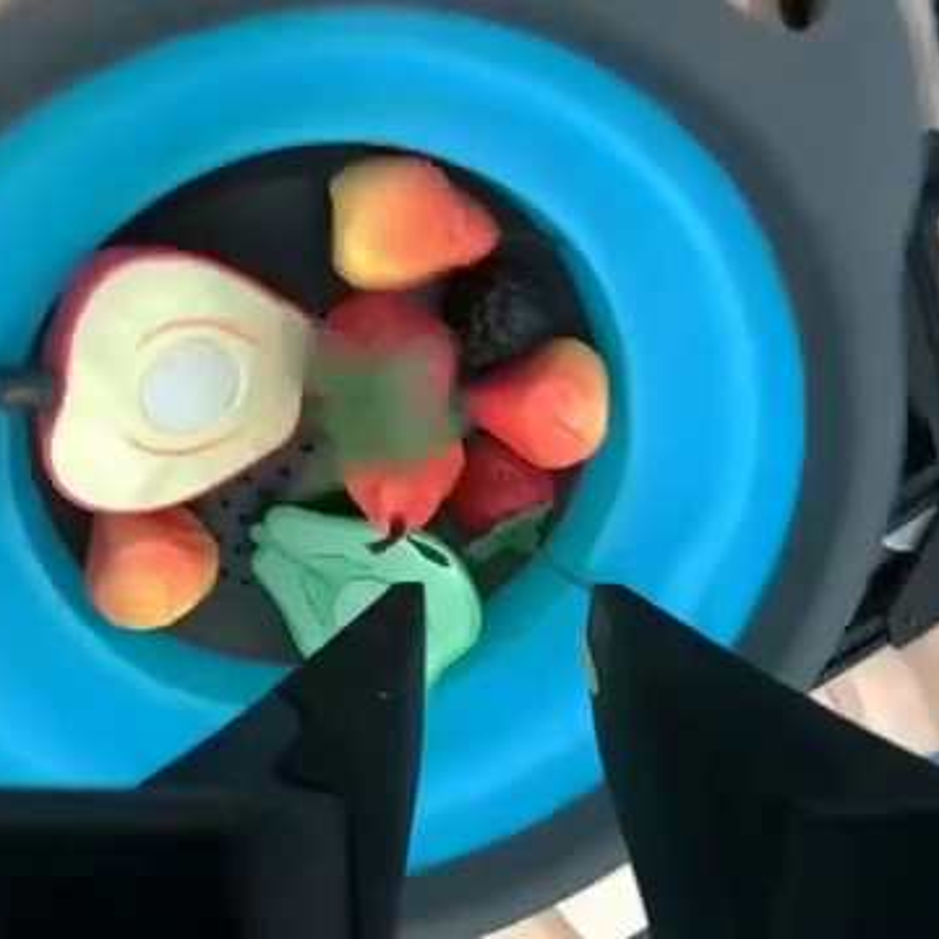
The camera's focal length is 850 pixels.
1. is the red strawberry seen at <507, 486> over 0.011 m off the gripper axis? Yes or no?
Yes
2. Would the orange-red fruit seen at <541, 400> need to be moved right to sit directly in line with the unmoving gripper? Yes or no?
No
